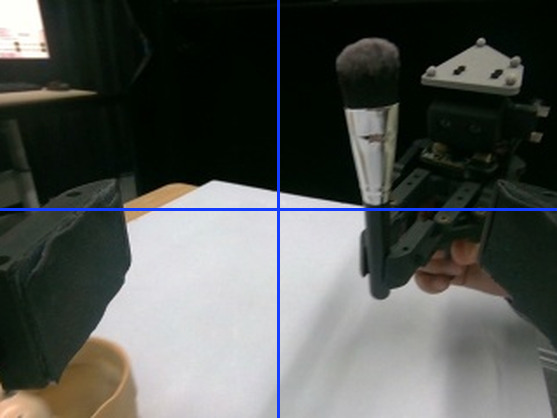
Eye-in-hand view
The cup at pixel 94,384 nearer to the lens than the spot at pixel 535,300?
no
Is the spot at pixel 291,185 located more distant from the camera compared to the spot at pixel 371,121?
yes
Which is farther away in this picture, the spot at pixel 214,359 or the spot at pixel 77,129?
spot at pixel 77,129
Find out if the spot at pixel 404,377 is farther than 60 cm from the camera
no
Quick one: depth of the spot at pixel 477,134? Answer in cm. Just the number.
23.8
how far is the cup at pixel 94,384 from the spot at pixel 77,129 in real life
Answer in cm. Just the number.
241.4
